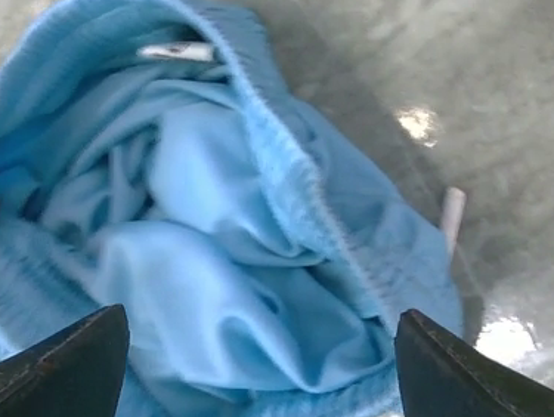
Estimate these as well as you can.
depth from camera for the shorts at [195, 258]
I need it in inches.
Depth: 8.8 inches.
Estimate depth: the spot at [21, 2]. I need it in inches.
Depth: 12.9 inches.
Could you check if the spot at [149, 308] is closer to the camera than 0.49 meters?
Yes.
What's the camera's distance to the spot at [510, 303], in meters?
Its depth is about 0.213 meters.
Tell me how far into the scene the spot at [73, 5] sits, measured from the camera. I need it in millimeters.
About 225 millimeters from the camera.
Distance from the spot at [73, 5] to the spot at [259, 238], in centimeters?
Close to 11.3 centimeters.
